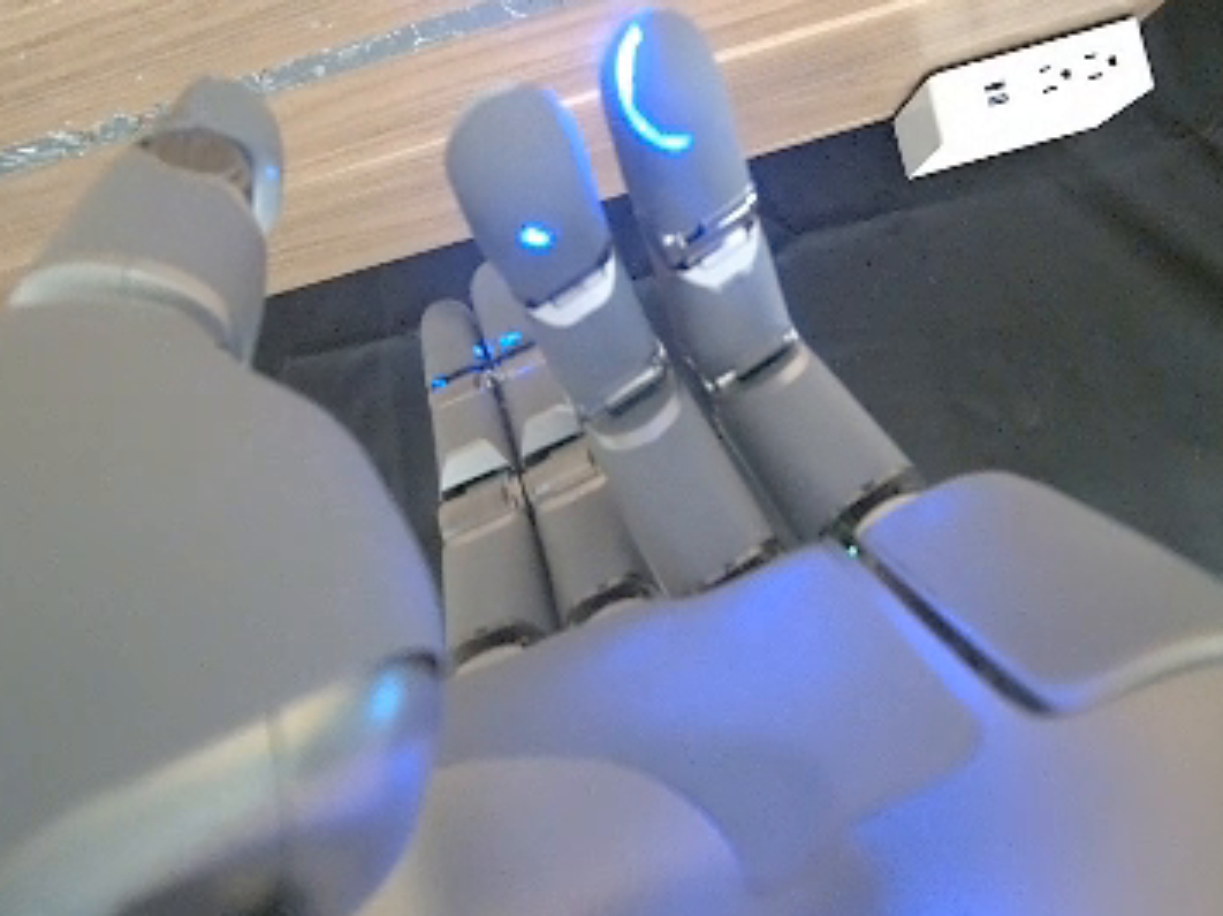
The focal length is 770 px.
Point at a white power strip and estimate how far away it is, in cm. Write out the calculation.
Pixel: (1038, 95)
Endpoints: (1008, 51), (1035, 144)
Size in the image = sqrt((1035 - 1008)^2 + (144 - 51)^2) = 97 px
Actual size ≈ 6.5 cm
Distance = focal length * actual size / size in the image = 770 * 6.5 / 97 = 51.6 cm
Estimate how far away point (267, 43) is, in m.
0.303
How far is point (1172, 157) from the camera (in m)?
0.540
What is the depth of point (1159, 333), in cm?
53.5
